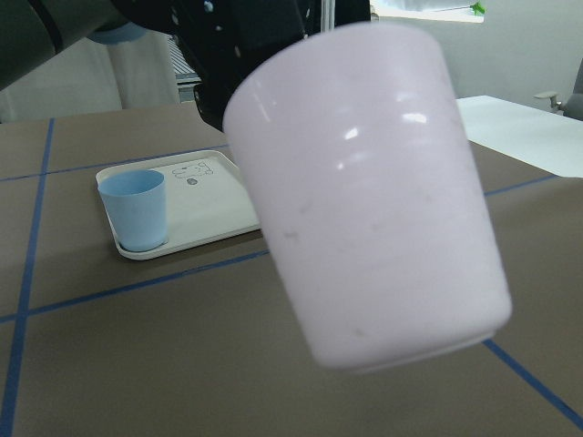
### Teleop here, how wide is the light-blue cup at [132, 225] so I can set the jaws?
Somewhere near 2.5 in.

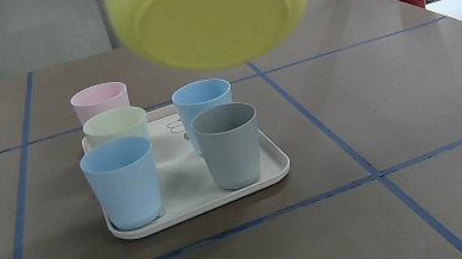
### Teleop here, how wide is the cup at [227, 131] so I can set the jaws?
Somewhere near 2.7 in.

